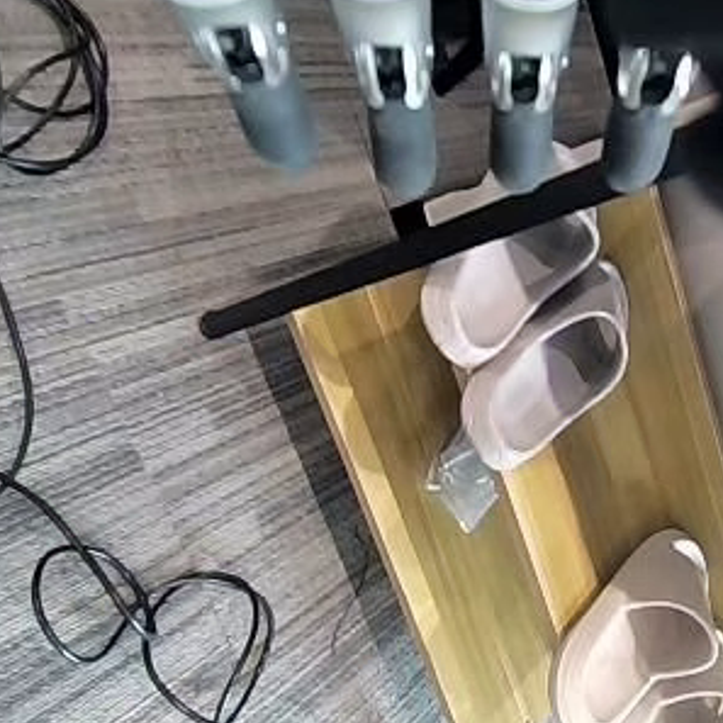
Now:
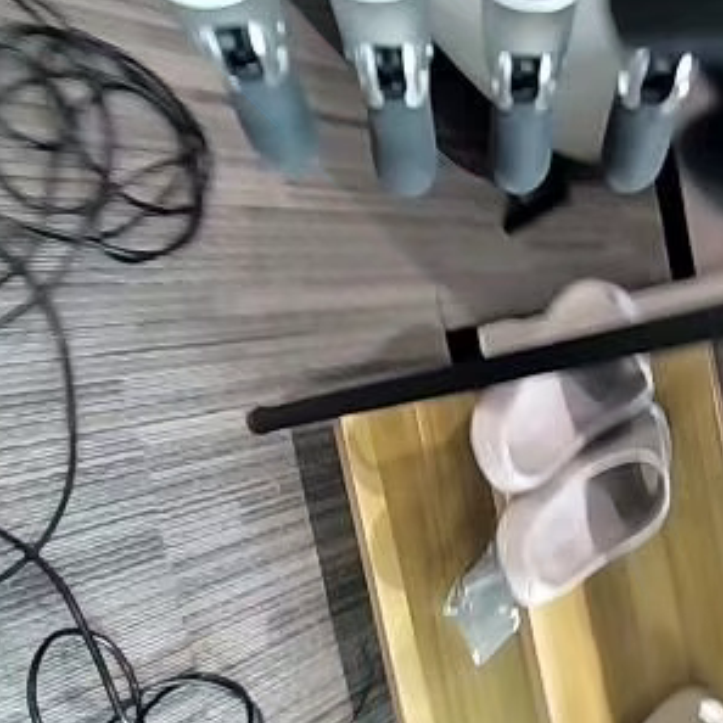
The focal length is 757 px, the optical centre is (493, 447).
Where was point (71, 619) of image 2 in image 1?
[63, 537]
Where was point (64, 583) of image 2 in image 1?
[48, 504]
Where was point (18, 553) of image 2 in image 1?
out of view
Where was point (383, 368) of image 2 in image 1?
[330, 256]
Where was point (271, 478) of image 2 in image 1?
[235, 381]
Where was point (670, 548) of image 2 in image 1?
[633, 399]
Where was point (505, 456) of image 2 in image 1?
[458, 331]
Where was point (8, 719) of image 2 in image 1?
[22, 634]
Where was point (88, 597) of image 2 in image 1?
[75, 515]
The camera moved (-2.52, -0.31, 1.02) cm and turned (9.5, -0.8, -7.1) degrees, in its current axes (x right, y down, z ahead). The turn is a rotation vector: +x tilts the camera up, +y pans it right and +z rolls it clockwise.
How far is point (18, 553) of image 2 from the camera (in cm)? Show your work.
Same point in image 1: out of view, so can't triangulate
Estimated depth ≈ 59.1 cm
